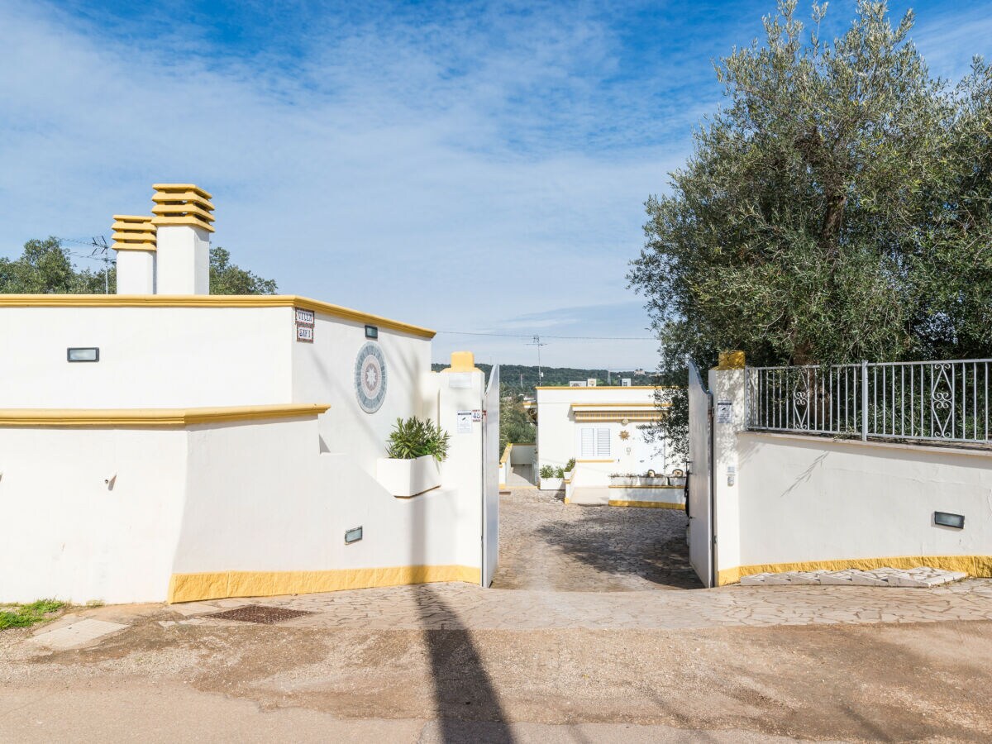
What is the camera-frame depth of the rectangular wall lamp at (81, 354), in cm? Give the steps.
Edges: (66, 354), (99, 354)
Actual size parallel to the image plane ≈ 36.0 cm
Size in pixels = 99 - 66 = 33 px
Focal length ≈ 680 px
Distance = focal length * actual size / size in pixels = 680 * 36.0 / 33 = 741.8 cm
